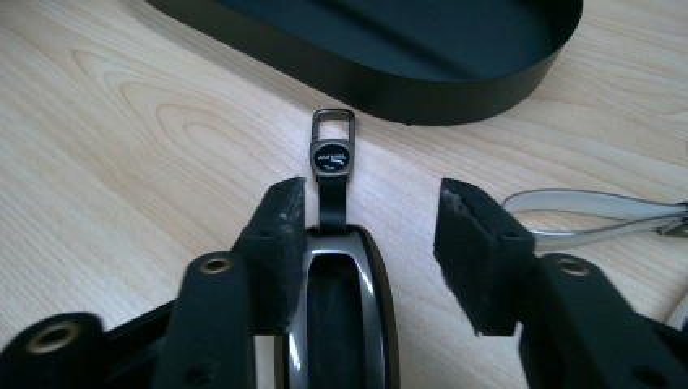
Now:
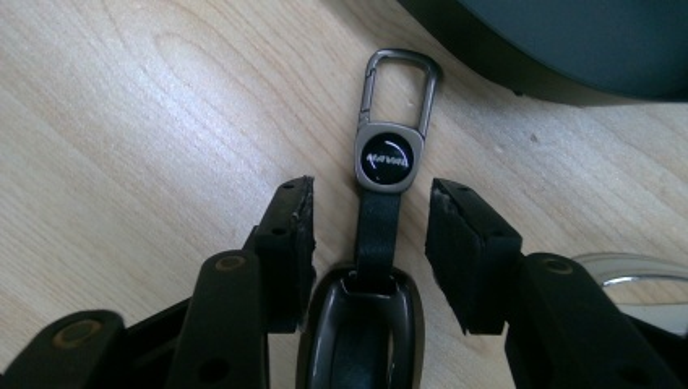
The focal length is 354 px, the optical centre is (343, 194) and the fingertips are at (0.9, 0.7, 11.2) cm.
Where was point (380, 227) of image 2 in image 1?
[334, 198]
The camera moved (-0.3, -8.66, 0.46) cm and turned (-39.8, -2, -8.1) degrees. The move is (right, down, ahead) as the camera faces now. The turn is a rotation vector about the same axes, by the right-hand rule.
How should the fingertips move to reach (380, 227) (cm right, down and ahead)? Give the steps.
Match in image 1: (334, 198)
Lens distortion: small
Without the rotation = (334, 198) rotated by (39.8, 2, 8.1) degrees = (367, -94)
Parallax in y = -94 - 227 = -321 px
Pixels from centre = -94 - 194 = -288 px
Depth = (focal length * move down - pixels from centre * move ahead) / parallax = (354 * (-8.66) - (-288) * 0.46) / (-321) = (-3065.64 - (-132.48)) / (-321) = -2933.16 / (-321) = 9.1 cm
Right of the camera = (x - centre x) * depth / focal length = (380 - 343) * 9.1 / 354 = 1.0 cm
Down from the camera = (y - centre y) * depth / focal length = (227 - 194) * 9.1 / 354 = 0.8 cm
From the fingertips = (right, down, depth) - fingertips = (1.0, 0.8, 9.1) - (0.9, 0.7, 11.2) = (0.1, 0.1, -2.1) cm
Between the fingers? yes
